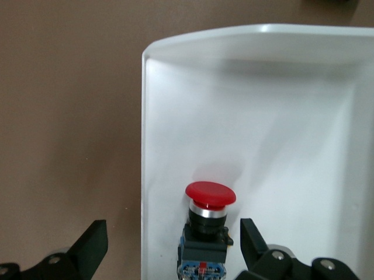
How much does the wrist need to advance for the fingertips to be even with the button seen at x=209, y=234?
roughly 0.6 centimetres
How much does the wrist need to advance for the fingertips to be even with the pulled-out drawer seen at x=304, y=111?
roughly 3.6 centimetres
Is the target, the button seen at x=209, y=234, left or right of where the fingers are?
right
Relative to the gripper, how far over to the left or right is the pulled-out drawer seen at x=304, y=111?
11.0 centimetres to the right
